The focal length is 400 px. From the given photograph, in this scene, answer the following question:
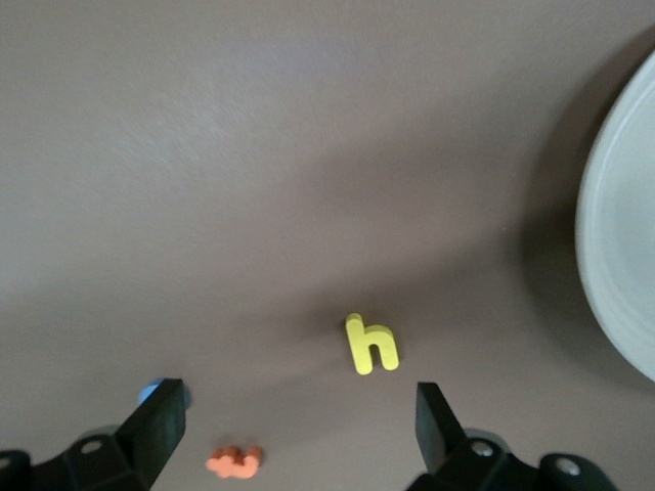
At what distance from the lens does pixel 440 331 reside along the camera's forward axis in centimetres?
21.4

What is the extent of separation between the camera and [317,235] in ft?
0.672

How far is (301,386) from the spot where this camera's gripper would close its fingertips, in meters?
0.068

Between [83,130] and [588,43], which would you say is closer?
[588,43]

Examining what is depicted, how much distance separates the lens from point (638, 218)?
18.3 cm

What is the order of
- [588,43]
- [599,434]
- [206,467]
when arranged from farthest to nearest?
[206,467], [599,434], [588,43]

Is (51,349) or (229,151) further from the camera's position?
(51,349)

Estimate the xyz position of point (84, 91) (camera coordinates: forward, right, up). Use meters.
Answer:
(0.194, -0.122, 0.077)

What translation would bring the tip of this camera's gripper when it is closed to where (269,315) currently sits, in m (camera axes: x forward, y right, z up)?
(0.055, -0.022, 0.022)

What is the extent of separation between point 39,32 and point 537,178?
0.817 feet

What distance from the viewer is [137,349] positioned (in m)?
0.230

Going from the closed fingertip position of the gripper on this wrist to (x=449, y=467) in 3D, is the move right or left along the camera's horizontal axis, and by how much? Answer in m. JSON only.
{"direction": "right", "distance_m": 0.040}

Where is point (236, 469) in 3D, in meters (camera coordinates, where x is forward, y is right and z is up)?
(0.235, -0.056, -0.133)

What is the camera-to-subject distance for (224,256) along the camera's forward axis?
8.32 inches

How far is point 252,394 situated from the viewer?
23.2 centimetres

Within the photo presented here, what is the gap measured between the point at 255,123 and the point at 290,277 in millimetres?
80

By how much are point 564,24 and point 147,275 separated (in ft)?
0.777

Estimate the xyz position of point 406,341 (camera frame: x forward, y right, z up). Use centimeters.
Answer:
(21.7, 4.2, -5.1)

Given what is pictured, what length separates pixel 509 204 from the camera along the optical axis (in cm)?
19.3

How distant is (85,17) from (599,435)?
346 millimetres

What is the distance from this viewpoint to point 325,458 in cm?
24.1

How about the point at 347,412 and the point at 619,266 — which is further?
the point at 347,412

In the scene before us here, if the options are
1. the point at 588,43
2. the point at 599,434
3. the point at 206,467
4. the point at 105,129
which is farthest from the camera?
the point at 206,467

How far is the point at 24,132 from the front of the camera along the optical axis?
7.94 inches

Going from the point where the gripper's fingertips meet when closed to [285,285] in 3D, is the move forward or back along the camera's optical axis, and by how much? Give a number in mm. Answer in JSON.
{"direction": "forward", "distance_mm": 49}

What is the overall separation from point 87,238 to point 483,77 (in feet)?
0.715

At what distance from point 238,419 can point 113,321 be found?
94 mm
